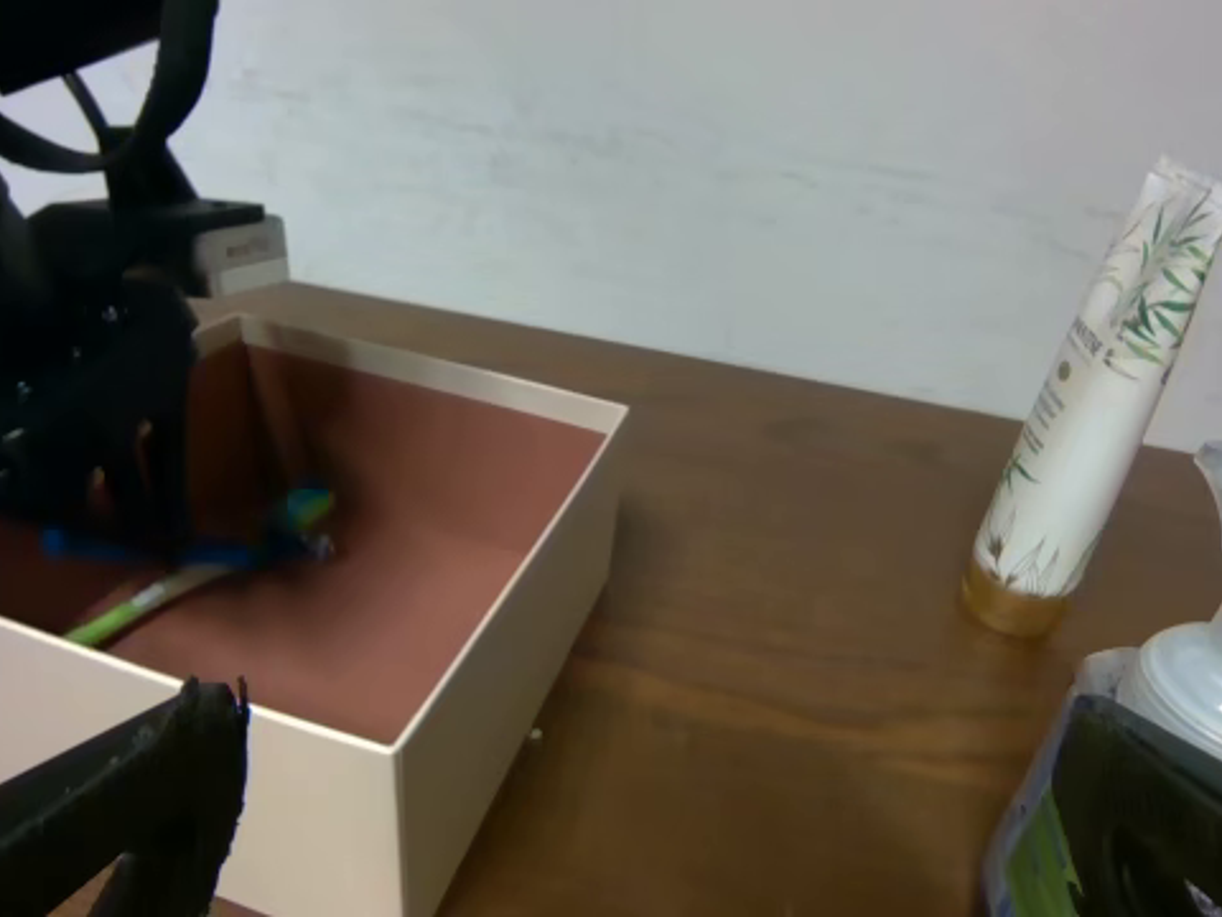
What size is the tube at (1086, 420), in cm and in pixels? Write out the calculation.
True size ≈ 20.4 cm
Opposite edges: (996, 630), (1194, 174)
Size in the image = sqrt((1194 - 996)^2 + (630 - 174)^2) = 497 px
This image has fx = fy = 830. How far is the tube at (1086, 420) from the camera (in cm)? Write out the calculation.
Depth = focal length * true size / size in the image = 830 * 20.4 / 497 = 34.1 cm
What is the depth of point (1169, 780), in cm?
7.6
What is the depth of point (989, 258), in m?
0.537
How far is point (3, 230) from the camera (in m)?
0.213
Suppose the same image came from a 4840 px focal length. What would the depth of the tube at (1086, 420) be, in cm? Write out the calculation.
Depth = focal length * true size / size in the image = 4840 * 20.4 / 497 = 198.7 cm
